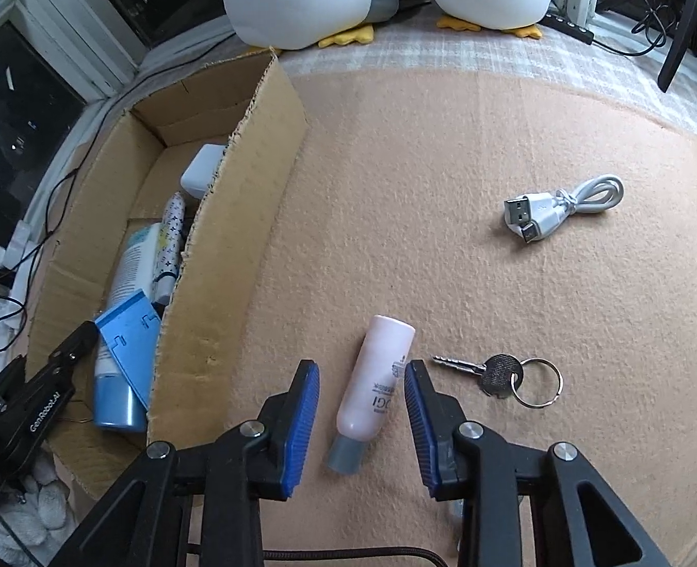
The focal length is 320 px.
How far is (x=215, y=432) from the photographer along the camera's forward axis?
139mm

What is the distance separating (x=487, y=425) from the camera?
124 millimetres

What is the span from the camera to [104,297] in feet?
0.68

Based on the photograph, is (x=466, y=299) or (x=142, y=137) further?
(x=142, y=137)

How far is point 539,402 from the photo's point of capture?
0.395 feet

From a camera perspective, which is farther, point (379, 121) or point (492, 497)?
point (379, 121)

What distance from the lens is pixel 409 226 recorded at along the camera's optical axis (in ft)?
0.54

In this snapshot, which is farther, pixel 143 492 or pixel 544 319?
pixel 544 319

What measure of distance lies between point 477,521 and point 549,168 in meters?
0.18

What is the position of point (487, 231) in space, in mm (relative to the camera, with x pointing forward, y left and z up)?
(152, -72, 27)

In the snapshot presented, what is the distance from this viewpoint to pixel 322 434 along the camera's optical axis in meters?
0.14

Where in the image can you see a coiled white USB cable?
(560, 205)

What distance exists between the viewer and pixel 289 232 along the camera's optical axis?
18.0 centimetres

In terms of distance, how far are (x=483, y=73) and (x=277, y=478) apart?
270 mm

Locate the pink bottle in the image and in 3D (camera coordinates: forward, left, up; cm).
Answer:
[372,390], at (12.5, -1.0, -4.3)

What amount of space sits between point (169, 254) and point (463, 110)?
20.7 centimetres

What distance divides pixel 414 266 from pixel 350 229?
0.04 meters

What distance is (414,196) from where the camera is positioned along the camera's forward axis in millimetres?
169

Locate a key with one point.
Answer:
(488, 371)

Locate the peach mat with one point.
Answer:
(462, 263)

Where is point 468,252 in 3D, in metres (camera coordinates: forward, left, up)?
(0.151, -0.060, 0.015)
